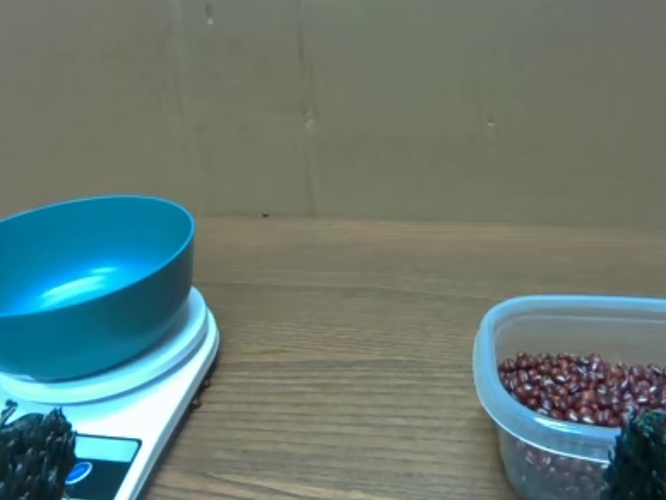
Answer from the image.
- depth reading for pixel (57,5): 60.3 centimetres
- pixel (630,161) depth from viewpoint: 55.1 centimetres
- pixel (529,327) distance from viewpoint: 33.2 centimetres
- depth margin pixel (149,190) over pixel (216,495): 37.0 centimetres
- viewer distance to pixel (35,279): 42.5 centimetres
